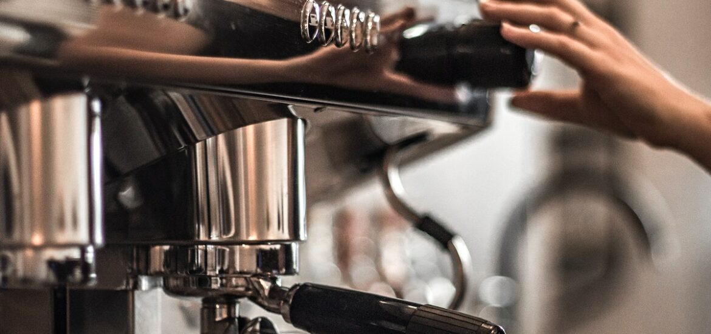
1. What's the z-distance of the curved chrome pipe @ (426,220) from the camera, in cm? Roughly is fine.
Around 82 centimeters
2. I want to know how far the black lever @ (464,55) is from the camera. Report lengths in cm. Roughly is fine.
Around 73 centimeters
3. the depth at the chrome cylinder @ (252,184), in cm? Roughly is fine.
Around 66 centimeters
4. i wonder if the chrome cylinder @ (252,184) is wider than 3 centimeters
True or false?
True
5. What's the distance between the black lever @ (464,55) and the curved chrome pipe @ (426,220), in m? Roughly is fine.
Around 0.14 meters
